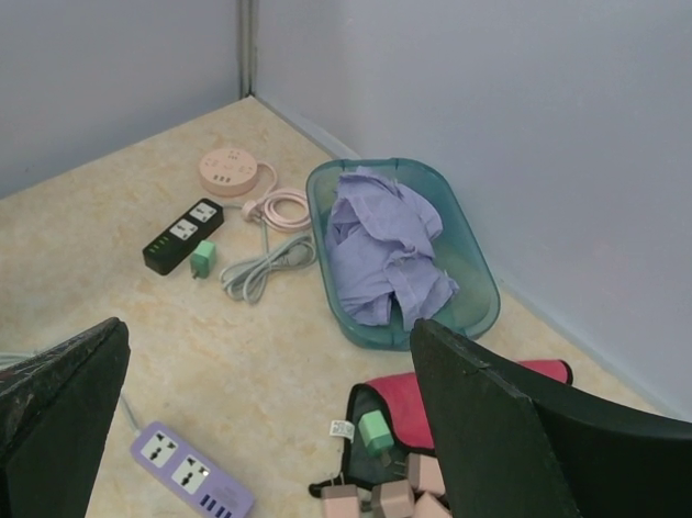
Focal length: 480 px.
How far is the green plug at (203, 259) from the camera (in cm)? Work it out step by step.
Physical span ≈ 5.9 cm
Edge pixels: (203, 240), (203, 278)
Apparent span = 278 − 240 = 38 px
Depth = focal length × physical span ÷ apparent span = 480 × 5.9 ÷ 38 = 74.5 cm
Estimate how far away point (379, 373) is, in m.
0.682
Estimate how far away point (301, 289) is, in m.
0.764
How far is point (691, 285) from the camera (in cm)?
59.4
